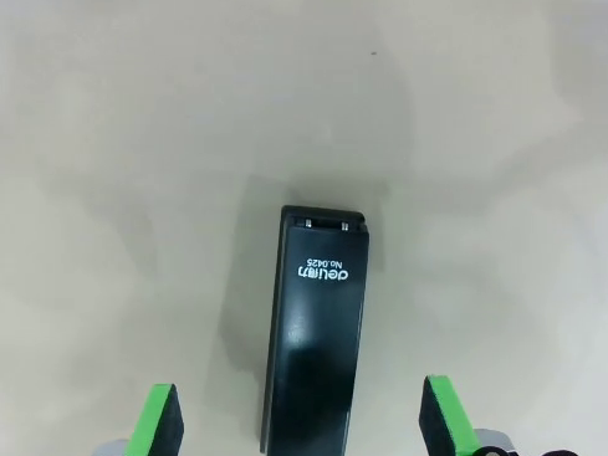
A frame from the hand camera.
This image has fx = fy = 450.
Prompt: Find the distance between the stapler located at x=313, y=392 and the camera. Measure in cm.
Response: 14 cm

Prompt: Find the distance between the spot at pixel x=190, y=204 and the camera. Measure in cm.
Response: 18 cm

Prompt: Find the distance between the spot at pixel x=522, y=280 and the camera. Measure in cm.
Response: 19 cm

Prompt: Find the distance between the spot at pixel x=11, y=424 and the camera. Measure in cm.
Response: 20 cm

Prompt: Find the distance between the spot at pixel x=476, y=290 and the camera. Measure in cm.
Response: 19 cm

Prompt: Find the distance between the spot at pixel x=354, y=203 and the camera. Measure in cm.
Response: 18 cm

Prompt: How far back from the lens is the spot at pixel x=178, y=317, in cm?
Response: 19 cm

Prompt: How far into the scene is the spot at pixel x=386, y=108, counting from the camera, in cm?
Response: 17 cm

